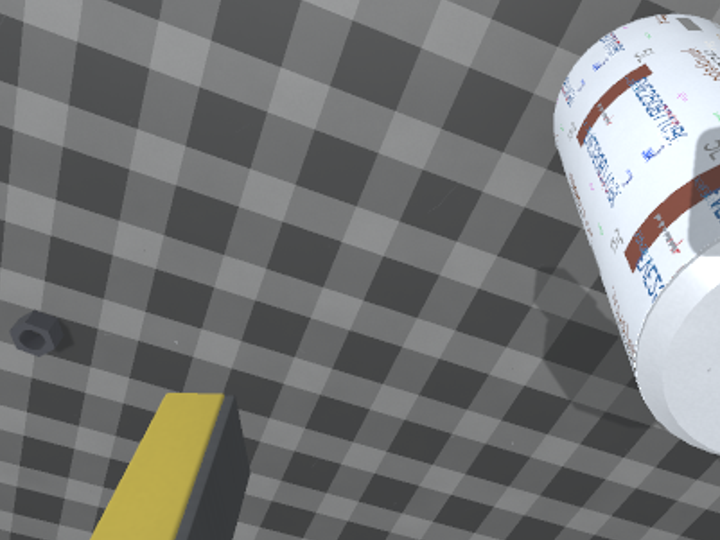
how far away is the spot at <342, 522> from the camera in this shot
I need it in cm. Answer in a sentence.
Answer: From where the picture was taken, the spot at <342, 522> is about 36.6 cm away.
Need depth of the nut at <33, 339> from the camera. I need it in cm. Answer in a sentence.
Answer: The nut at <33, 339> lies at roughly 30.4 cm from the camera.
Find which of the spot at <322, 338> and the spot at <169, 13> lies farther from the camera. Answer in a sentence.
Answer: Comparing the spot at <169, 13> and the spot at <322, 338>, the more distant object is the spot at <322, 338>.
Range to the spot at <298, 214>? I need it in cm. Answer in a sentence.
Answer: The distance between the lens and the spot at <298, 214> is 26.1 cm.
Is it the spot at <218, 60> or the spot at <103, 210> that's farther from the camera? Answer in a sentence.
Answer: Between the spot at <103, 210> and the spot at <218, 60>, the one that lies farther from the camera is the spot at <103, 210>.
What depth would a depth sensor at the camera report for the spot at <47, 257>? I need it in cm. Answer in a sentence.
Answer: The spot at <47, 257> lies at roughly 28.3 cm from the camera.
